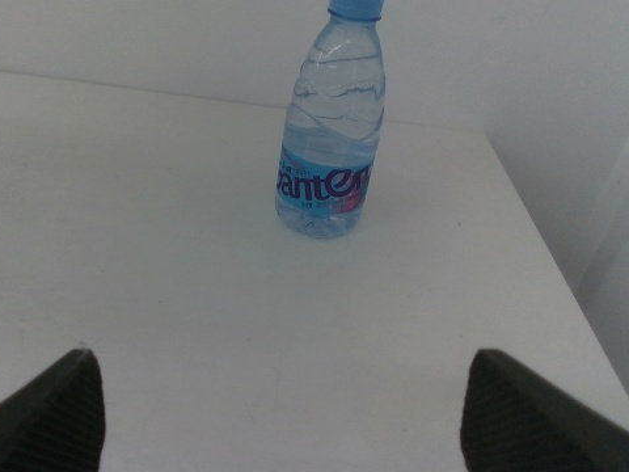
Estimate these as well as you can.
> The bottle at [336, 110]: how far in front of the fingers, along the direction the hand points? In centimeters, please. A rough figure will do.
29 cm from the fingertips.
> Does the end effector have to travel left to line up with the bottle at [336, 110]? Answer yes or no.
No
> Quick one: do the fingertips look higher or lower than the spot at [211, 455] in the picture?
In the picture, the fingertips appear higher than the spot at [211, 455].
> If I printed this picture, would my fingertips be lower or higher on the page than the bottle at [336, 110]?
In the picture, the fingertips appear lower than the bottle at [336, 110].
